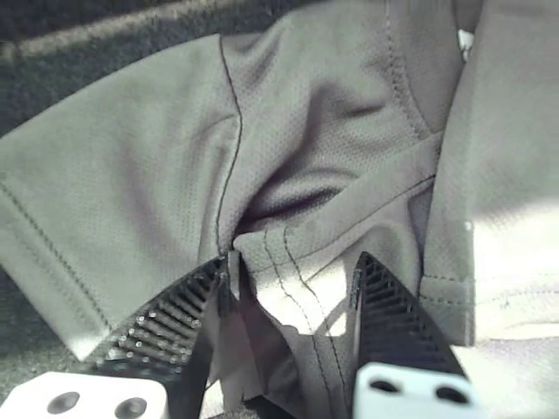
1. Is it the spot at pixel (245, 106) or the spot at pixel (158, 345) that's farther from the camera?
spot at pixel (245, 106)
